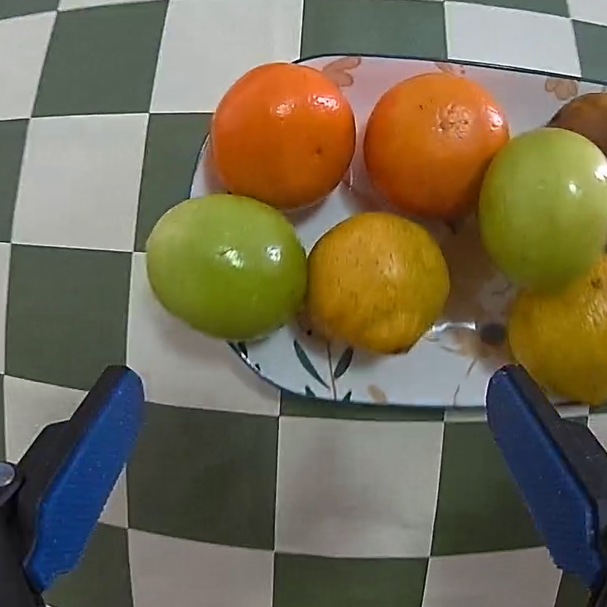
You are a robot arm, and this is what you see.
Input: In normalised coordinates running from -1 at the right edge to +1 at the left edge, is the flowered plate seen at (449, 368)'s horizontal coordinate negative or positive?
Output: negative
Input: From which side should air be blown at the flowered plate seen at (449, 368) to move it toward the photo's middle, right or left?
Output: right
